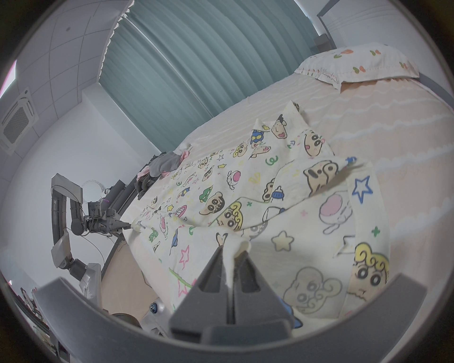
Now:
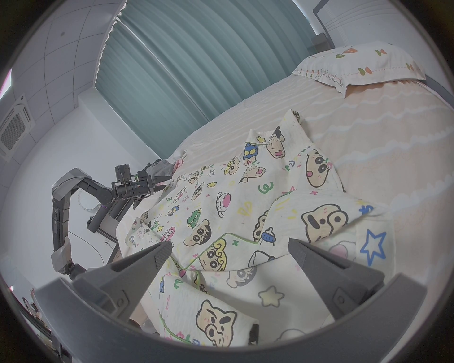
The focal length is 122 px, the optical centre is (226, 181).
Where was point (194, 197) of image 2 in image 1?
[205, 179]
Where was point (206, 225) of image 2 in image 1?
[220, 197]
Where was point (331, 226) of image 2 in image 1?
[326, 174]
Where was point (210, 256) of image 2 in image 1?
[227, 216]
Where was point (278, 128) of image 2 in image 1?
[281, 115]
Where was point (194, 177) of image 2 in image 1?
[203, 162]
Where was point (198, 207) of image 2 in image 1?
[209, 185]
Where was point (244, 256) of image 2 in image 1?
[257, 213]
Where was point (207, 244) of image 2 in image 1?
[222, 210]
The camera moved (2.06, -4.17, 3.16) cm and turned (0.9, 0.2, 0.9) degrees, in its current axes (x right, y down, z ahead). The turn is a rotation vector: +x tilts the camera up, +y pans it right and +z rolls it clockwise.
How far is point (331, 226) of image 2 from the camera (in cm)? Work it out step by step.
In image 1: (326, 174)
Lens distortion: too large to triangulate
Depth: about 7.6 cm
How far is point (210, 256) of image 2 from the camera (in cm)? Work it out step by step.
In image 1: (227, 216)
Lens distortion: too large to triangulate
Depth: about 13.6 cm
